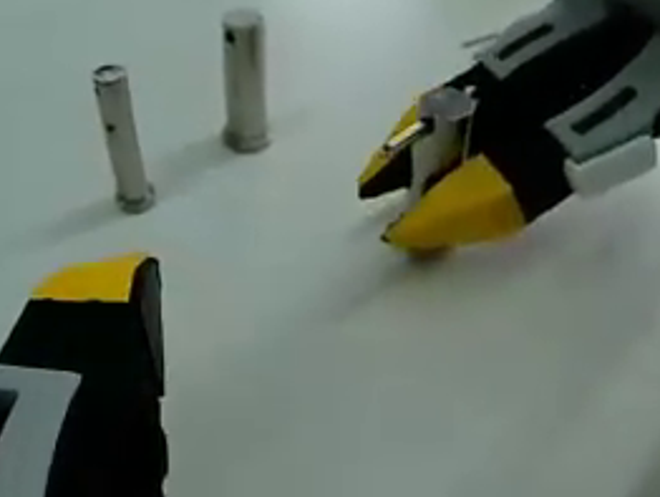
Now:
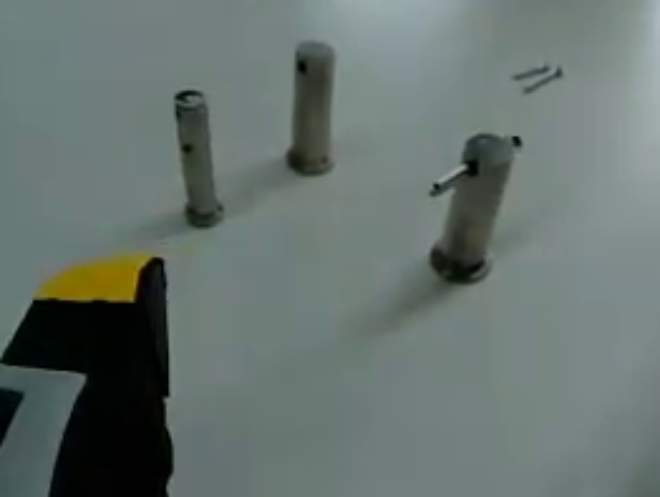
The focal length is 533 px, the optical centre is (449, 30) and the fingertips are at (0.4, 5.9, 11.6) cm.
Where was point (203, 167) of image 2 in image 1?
[128, 148]
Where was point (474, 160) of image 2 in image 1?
[430, 117]
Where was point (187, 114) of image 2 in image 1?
[106, 91]
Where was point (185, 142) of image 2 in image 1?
[107, 122]
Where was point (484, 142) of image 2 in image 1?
[439, 97]
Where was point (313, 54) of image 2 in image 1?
[240, 23]
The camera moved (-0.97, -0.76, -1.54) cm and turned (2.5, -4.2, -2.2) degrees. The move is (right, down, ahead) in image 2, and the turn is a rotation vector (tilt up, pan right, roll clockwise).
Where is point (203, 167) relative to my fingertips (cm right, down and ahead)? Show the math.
In image 1: (128, 148)
Lens distortion: too large to triangulate
Estimated depth ≈ 20.0 cm
Right of the camera ≈ -10.3 cm
Down from the camera ≈ 5.7 cm
Offset = (right, down, depth) − fingertips = (-10.3, 5.7, 20.0) − (0.4, 5.9, 11.6) = (-10.7, -0.2, 8.4) cm
If I closed now, would that point be between the fingertips? no
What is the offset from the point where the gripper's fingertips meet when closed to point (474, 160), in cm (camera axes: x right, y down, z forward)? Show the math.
In image 1: (430, 117)
Lens distortion: too large to triangulate
Estimated depth ≈ 19.0 cm
Right of the camera = (x − centre x) × depth / focal length = (474 − 449) × 19.0 / 533 = 0.9 cm
Down from the camera = (y − centre y) × depth / focal length = (160 − 30) × 19.0 / 533 = 4.6 cm
Offset = (right, down, depth) − fingertips = (0.9, 4.6, 19.0) − (0.4, 5.9, 11.6) = (0.5, -1.3, 7.4) cm
If I closed now, would that point be between the fingertips? no
